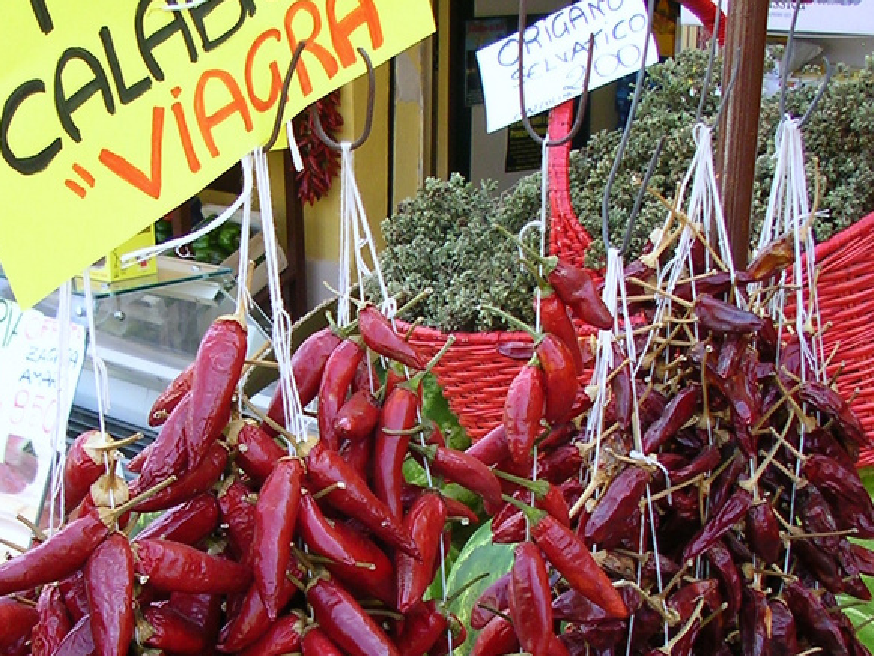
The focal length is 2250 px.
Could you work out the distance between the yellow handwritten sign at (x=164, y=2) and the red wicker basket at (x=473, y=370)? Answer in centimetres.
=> 68.8 centimetres
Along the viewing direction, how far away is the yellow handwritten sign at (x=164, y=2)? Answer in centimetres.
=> 120.4 centimetres
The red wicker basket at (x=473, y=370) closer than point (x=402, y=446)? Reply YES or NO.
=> NO
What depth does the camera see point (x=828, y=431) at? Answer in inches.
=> 57.6 inches
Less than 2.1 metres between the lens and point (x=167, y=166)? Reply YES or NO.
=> YES
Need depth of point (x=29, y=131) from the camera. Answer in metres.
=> 1.169 metres
